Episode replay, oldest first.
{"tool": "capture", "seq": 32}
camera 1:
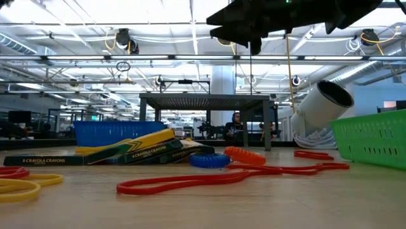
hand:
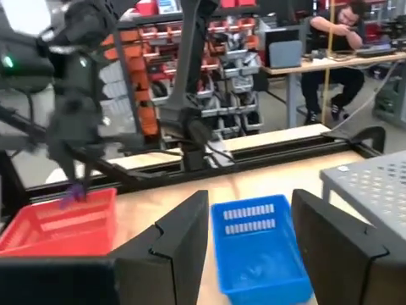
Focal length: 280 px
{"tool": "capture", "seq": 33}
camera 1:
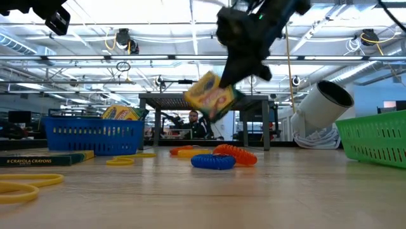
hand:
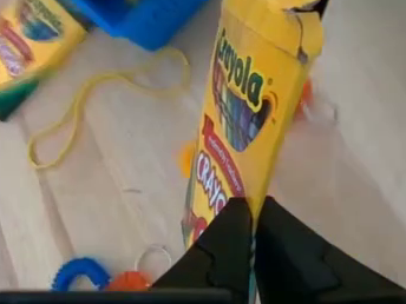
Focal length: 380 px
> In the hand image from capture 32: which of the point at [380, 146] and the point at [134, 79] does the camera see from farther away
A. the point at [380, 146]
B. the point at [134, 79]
B.
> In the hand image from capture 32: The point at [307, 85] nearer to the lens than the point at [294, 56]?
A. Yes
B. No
B.
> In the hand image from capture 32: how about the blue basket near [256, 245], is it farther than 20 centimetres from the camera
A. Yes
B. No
A.
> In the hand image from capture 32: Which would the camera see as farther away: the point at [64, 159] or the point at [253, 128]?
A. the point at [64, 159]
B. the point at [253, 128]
B.
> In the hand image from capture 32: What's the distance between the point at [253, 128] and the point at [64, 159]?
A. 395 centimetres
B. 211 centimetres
B.
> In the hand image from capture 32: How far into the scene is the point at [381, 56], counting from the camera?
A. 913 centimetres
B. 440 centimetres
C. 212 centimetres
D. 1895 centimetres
C.
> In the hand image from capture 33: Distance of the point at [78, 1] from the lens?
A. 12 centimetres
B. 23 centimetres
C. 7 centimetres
B.
